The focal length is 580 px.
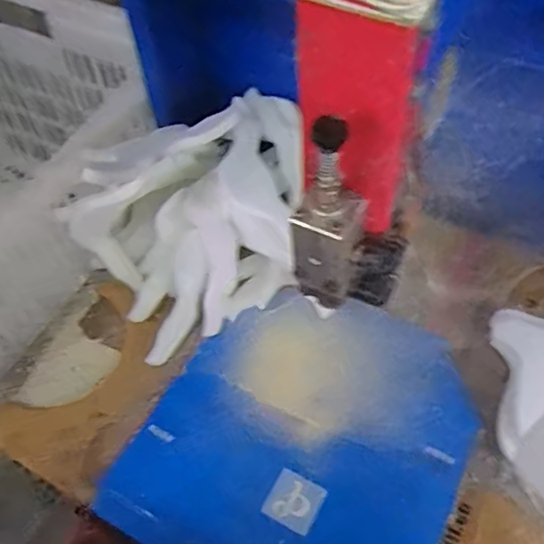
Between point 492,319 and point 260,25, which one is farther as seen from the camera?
point 260,25

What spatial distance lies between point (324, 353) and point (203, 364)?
0.130 meters

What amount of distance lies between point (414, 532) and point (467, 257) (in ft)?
1.041

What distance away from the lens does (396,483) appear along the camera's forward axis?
1.781ft

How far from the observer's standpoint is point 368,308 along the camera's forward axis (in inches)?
25.38

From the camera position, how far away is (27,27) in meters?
0.837

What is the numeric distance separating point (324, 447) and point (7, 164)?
0.867 metres

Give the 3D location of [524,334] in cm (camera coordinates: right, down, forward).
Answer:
(25.7, 6.4, 59.1)

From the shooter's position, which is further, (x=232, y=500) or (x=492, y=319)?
(x=492, y=319)

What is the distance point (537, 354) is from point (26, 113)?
0.895 meters

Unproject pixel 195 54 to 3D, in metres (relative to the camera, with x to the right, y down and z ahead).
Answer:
(-0.097, -0.275, 0.736)

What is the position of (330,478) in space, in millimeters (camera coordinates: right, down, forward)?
(55, 196, 551)

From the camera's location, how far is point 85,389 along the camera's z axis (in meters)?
0.629

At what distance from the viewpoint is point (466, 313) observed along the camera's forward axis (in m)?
0.640

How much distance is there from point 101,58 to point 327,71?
0.589m

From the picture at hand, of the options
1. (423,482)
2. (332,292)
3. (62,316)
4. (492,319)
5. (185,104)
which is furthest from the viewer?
(185,104)

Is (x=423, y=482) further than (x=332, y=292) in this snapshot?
Yes

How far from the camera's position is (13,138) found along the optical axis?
1.072 m

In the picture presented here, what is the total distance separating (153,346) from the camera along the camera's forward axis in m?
0.637

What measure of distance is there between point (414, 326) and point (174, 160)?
316 mm

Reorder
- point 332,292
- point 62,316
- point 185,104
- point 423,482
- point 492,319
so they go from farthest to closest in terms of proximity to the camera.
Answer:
point 185,104, point 62,316, point 492,319, point 423,482, point 332,292

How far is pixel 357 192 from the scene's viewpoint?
1.088ft

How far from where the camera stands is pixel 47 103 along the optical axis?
95.3cm
